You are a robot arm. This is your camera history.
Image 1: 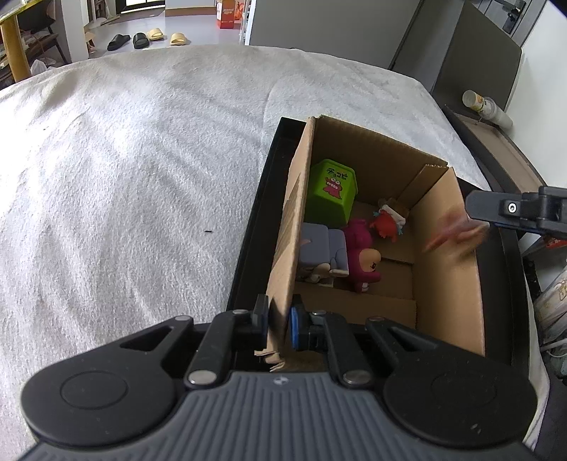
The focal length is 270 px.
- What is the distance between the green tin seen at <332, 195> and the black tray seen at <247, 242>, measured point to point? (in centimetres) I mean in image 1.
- 8.4 cm
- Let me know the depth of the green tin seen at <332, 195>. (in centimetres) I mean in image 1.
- 22.4 cm
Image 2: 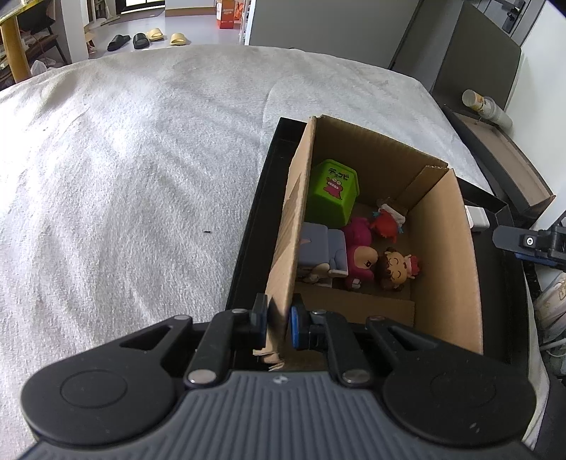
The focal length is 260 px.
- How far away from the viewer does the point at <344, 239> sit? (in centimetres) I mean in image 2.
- 22.0 cm
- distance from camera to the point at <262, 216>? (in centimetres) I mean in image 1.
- 25.6 cm
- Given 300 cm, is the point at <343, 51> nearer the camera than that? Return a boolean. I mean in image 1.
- true
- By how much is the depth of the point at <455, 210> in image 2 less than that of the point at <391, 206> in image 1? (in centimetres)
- 6.6 cm
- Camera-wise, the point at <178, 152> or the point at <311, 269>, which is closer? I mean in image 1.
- the point at <311, 269>
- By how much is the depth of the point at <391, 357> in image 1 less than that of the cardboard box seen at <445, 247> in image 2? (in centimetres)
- 14.5 cm
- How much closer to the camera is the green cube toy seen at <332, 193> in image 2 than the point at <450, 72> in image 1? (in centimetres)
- 34.1 cm
